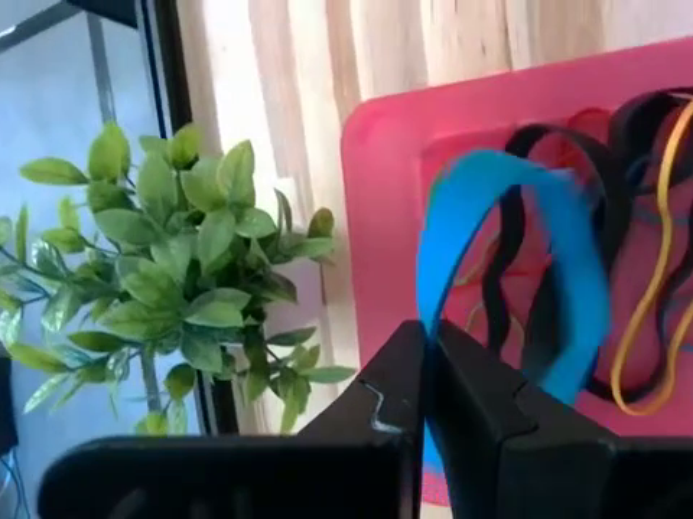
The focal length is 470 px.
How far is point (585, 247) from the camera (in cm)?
21.1
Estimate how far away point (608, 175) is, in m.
0.202
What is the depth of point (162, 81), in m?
0.326
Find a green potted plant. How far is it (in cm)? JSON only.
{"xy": [160, 287], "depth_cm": 17.6}
